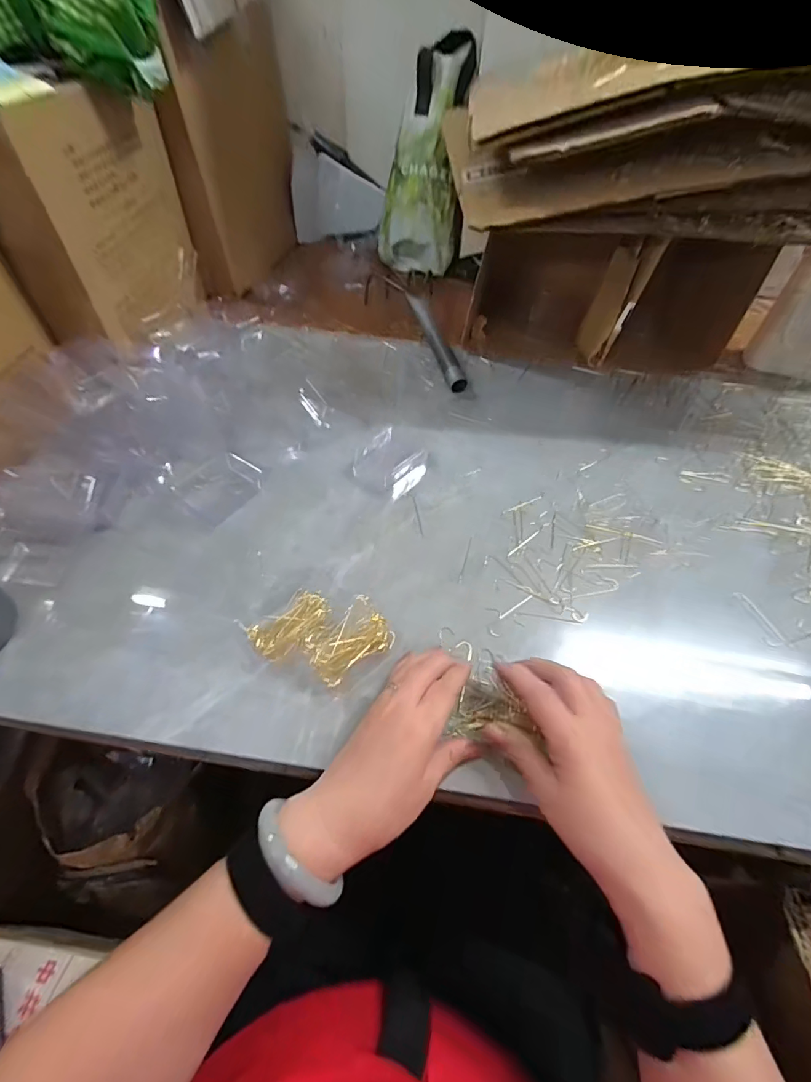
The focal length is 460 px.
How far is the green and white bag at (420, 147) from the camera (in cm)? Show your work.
Edge pixels: (449, 30), (418, 274)
True size: about 40.7 cm
Apparent size = sqrt((449 - 418)^2 + (274 - 30)^2) = 246 px
Depth = focal length * true size / apparent size = 460 * 40.7 / 246 = 76.1 cm
